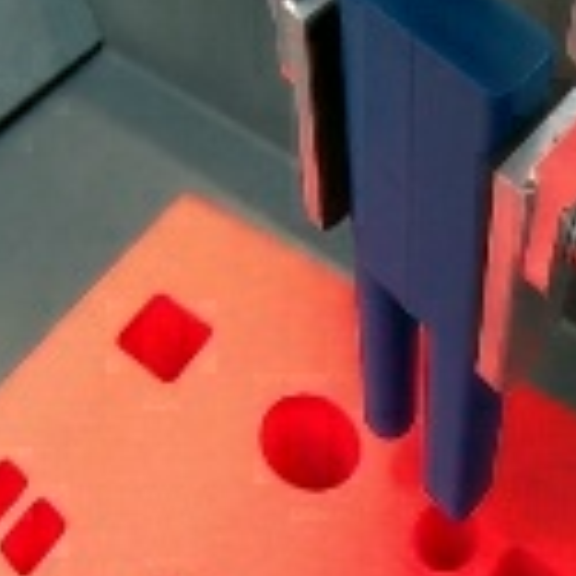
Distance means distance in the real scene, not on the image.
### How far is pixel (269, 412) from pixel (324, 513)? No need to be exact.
about 4 cm

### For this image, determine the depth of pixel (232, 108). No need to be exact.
about 44 cm

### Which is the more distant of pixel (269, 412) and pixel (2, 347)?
pixel (2, 347)

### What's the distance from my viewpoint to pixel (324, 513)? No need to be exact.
about 21 cm

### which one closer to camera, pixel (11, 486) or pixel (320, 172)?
pixel (320, 172)

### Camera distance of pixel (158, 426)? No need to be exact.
about 25 cm

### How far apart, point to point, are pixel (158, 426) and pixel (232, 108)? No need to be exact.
about 22 cm

